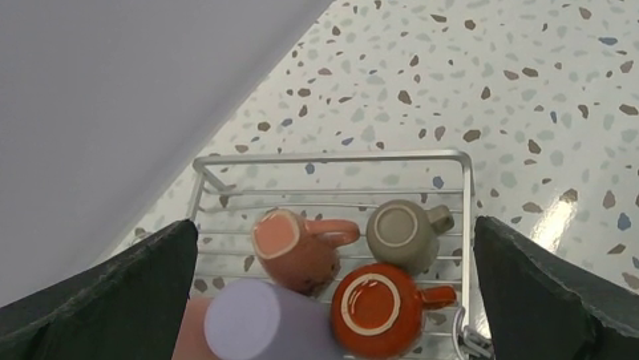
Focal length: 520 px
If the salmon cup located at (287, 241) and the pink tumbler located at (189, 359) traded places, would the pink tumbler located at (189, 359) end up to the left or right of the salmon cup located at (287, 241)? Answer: right
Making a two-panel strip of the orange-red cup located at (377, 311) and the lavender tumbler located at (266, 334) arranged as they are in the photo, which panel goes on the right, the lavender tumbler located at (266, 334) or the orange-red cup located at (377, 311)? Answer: the orange-red cup
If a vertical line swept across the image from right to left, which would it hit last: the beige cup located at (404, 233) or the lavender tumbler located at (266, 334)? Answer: the lavender tumbler
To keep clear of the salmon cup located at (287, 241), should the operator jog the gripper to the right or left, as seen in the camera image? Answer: right
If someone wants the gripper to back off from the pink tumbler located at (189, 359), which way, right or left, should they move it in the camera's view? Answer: right
